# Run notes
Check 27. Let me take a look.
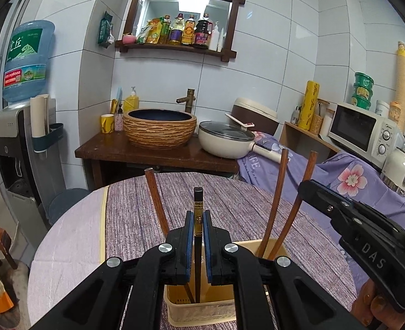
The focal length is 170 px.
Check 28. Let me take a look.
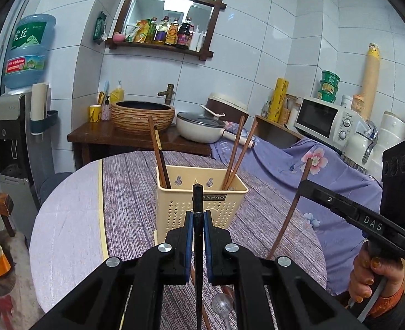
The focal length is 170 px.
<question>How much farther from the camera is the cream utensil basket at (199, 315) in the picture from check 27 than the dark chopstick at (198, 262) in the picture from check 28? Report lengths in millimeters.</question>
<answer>21 millimeters</answer>
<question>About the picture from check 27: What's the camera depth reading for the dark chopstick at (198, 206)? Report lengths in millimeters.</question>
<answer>118 millimeters</answer>
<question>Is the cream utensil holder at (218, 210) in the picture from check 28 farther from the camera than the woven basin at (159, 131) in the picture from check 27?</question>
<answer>no</answer>
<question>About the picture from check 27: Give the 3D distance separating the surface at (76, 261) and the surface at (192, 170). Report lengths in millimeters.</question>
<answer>601 millimeters</answer>
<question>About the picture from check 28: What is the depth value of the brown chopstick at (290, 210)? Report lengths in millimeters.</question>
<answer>184 millimeters</answer>
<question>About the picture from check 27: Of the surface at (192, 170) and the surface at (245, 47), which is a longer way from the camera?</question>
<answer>the surface at (245, 47)</answer>
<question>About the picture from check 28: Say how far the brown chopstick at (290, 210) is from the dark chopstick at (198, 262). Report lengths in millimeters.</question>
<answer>136 millimeters</answer>
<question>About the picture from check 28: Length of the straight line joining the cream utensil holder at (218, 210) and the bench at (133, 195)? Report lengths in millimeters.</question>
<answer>259 millimeters</answer>
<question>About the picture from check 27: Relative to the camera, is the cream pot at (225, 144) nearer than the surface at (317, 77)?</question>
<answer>yes</answer>
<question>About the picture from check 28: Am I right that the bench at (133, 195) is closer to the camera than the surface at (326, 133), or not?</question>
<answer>yes</answer>
